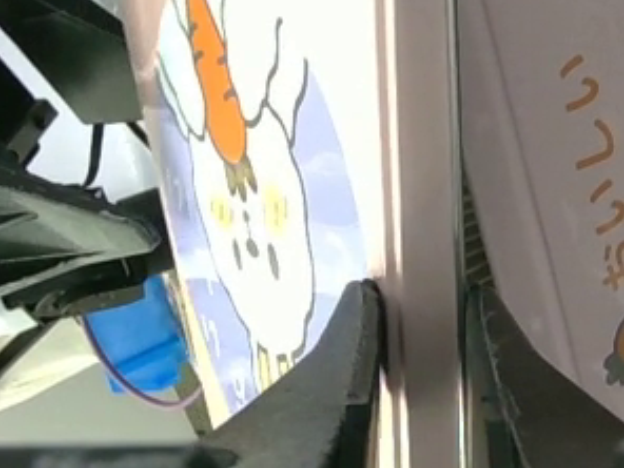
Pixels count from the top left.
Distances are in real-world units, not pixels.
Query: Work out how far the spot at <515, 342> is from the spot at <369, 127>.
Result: 0.043 m
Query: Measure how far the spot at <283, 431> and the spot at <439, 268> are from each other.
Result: 0.059 m
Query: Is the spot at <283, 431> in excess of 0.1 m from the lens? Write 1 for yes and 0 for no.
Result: 0
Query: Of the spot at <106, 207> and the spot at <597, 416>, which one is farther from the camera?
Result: The spot at <106, 207>
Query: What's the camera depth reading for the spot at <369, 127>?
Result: 0.132 m
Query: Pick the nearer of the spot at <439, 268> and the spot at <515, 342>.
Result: The spot at <515, 342>
